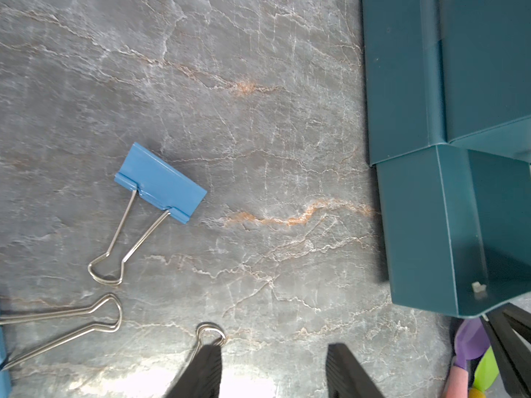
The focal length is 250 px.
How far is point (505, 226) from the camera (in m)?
0.30
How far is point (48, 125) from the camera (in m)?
0.15
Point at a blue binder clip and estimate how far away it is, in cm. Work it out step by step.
Pixel: (148, 176)
Edges: (95, 279), (171, 166)
Size in pixels = sqrt((171 - 95)**2 + (279 - 166)**2) = 136 px
Physical size ~ 8.0 cm
Distance = focal length * physical size / size in pixels = 250 * 8.0 / 136 = 14.7 cm
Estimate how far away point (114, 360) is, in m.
0.15
